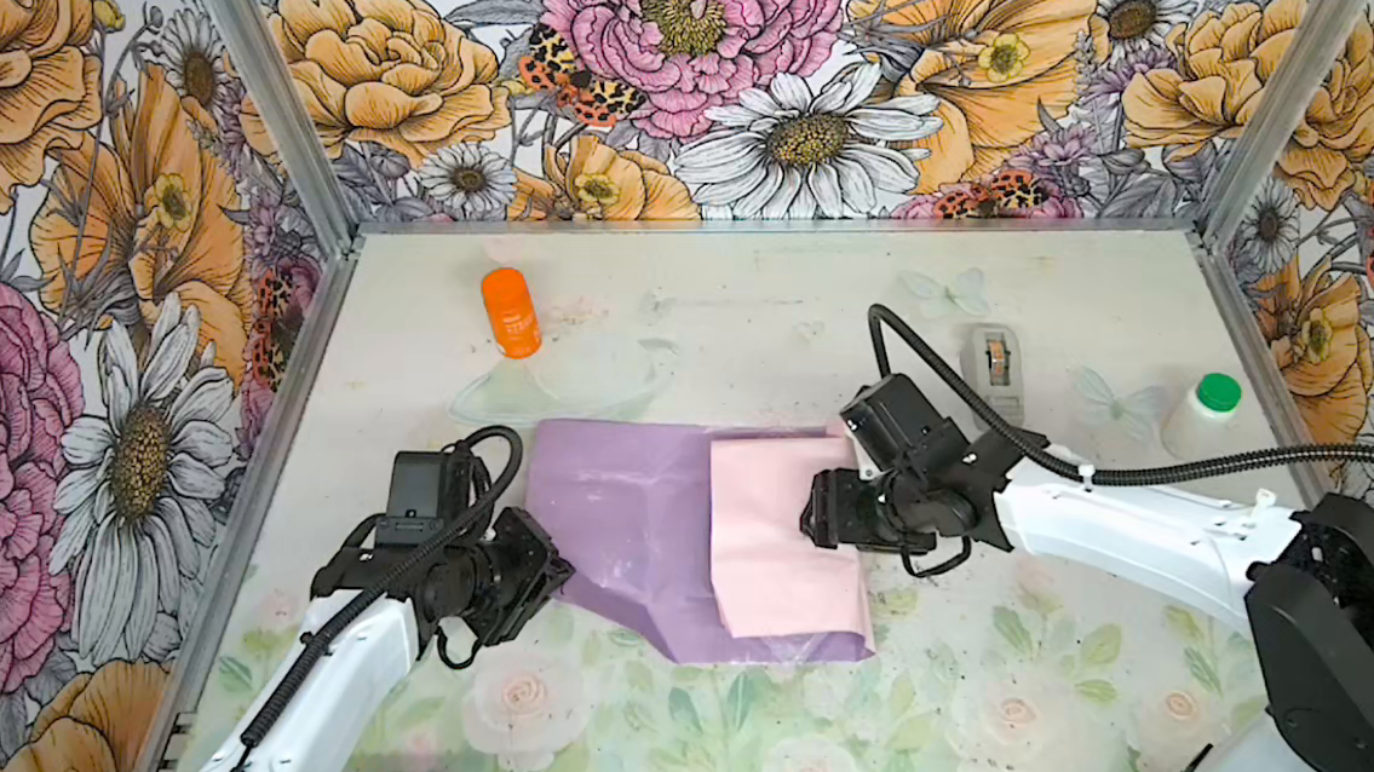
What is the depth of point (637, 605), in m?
0.90
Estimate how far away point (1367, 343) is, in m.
0.99
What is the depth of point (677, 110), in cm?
114.7
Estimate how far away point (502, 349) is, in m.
1.10
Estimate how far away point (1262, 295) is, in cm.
120.0
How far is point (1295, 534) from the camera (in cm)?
49.0
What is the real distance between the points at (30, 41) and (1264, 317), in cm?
134.6
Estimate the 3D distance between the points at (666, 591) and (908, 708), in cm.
25.2
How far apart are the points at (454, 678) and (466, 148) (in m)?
0.65
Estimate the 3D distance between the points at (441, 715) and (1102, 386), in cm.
78.9
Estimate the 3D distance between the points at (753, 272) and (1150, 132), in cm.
54.3
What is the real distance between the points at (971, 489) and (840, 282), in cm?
58.0
